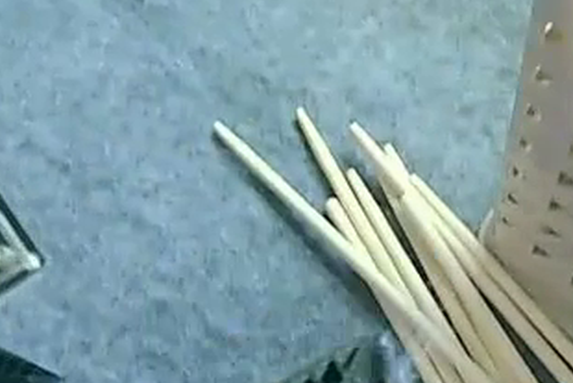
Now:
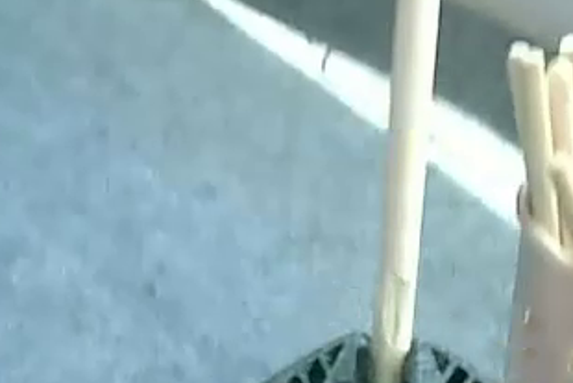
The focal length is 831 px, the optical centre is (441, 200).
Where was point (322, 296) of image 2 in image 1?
[323, 13]
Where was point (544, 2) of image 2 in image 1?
out of view
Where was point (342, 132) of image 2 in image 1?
out of view
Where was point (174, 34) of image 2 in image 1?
out of view
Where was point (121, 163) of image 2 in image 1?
out of view
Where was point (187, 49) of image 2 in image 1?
out of view
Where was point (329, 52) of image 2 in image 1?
out of view
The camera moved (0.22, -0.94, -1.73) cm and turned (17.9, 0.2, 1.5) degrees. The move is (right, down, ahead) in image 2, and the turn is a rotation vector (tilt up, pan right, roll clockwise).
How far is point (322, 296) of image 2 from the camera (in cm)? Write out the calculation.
In image 1: (323, 13)
Lens distortion: small
Corrected for the turn = (323, 13) rotated by (-17.9, -0.2, -1.5) degrees = (321, 279)
Parallax in y = 279 - 296 = -17 px
Pixels from centre = 279 - 200 = 79 px
Depth = (focal length · move down - pixels from centre · move ahead) / parallax = (831 · (-0.94) - 79 · (-1.73)) / (-17) = (-781.14 - (-136.67)) / (-17) = -644.47 / (-17) = 37.9 cm
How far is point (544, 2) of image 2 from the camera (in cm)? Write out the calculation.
In image 1: out of view, so can't triangulate
Depth ≈ 54.2 cm
